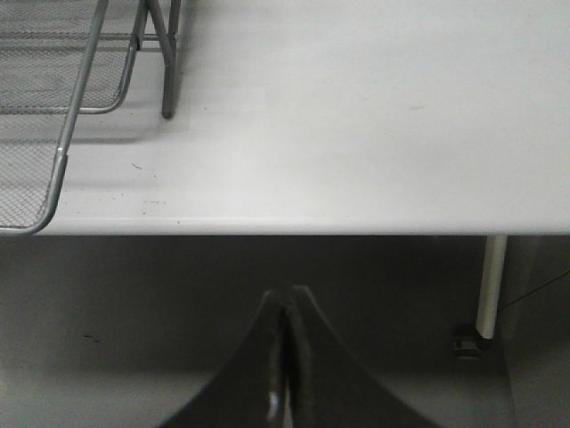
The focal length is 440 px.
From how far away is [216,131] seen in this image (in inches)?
16.71

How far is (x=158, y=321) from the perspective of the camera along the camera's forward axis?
1115 millimetres

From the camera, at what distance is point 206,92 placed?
1.462ft

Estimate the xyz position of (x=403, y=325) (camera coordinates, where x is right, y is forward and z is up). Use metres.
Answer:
(0.300, 1.093, -0.301)

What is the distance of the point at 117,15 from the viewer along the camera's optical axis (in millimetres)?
475

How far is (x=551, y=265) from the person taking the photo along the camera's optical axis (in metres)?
0.763

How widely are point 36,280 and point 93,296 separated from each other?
0.557 feet

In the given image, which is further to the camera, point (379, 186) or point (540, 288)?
point (540, 288)

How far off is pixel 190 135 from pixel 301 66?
13.7 cm

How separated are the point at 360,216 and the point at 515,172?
0.147 metres

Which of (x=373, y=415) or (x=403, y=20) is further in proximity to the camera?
(x=403, y=20)

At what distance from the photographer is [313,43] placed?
1.543 feet

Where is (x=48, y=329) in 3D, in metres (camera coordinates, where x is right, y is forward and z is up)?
(-0.592, 1.122, -0.319)

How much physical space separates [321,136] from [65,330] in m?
0.990

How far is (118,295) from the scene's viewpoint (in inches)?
45.11

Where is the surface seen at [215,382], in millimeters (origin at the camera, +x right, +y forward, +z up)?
(-11, 72, -29)

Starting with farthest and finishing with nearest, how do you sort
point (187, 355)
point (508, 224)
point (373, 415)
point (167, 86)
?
point (187, 355) > point (167, 86) > point (508, 224) > point (373, 415)

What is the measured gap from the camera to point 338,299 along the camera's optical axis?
3.680 ft

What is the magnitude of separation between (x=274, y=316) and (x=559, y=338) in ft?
2.735

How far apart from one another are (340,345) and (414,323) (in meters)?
1.093

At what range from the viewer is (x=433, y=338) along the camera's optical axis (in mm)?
1078

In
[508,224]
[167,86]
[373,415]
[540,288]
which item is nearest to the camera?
[373,415]

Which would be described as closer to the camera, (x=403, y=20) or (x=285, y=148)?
(x=285, y=148)
